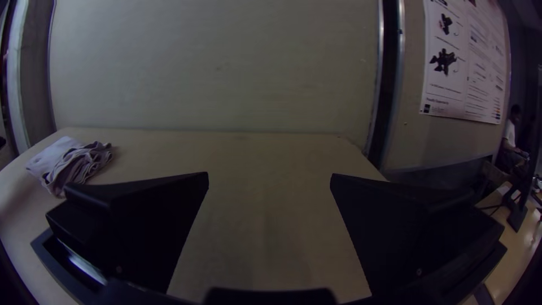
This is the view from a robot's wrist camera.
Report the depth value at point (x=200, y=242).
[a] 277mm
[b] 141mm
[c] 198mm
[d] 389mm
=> [c]
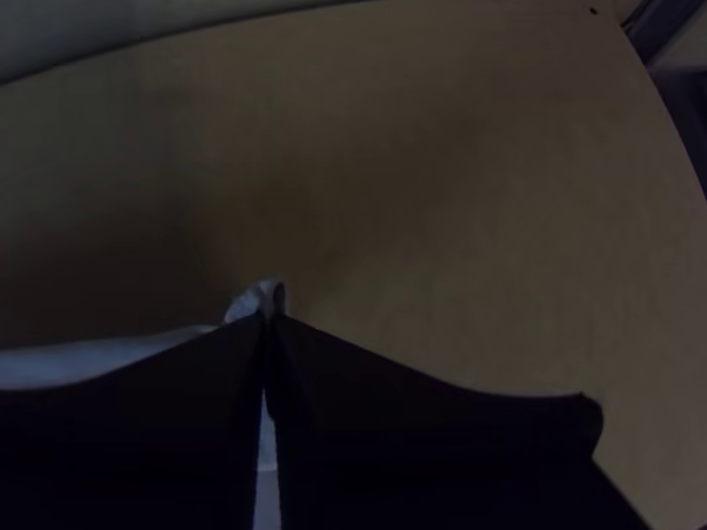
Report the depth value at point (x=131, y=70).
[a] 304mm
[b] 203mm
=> [b]
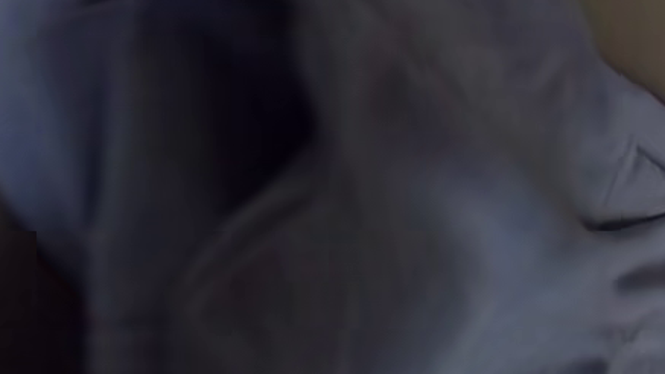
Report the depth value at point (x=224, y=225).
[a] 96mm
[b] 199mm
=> [a]
